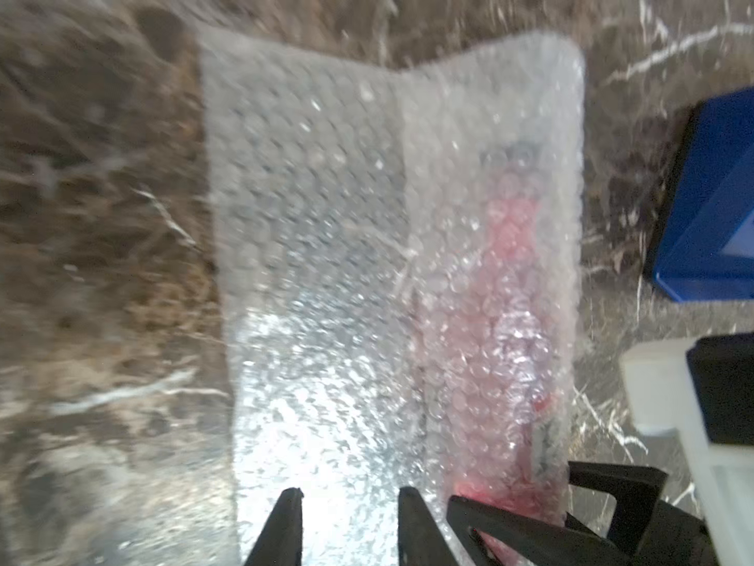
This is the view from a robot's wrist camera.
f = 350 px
**Question:** If this image were spun half a turn, would the gripper appear left of the dispenser at (738, 204)?
[A] yes [B] no
**Answer:** B

**Question:** If the dispenser at (738, 204) switched sides relative to the gripper, would it end up on the camera's right?
[A] no [B] yes
**Answer:** A

